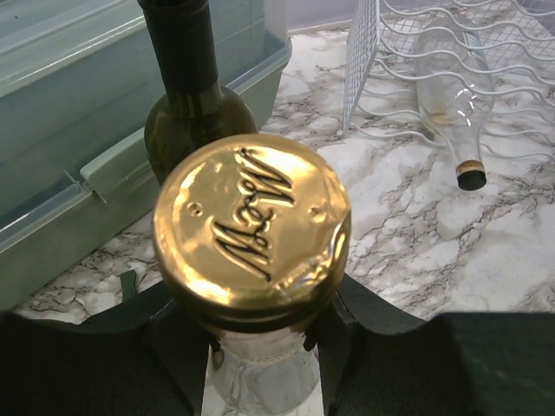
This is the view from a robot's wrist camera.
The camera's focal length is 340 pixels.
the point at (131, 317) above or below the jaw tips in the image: Below.
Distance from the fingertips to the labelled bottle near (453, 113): 38.0 centimeters.
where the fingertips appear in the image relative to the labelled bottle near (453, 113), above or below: Below.
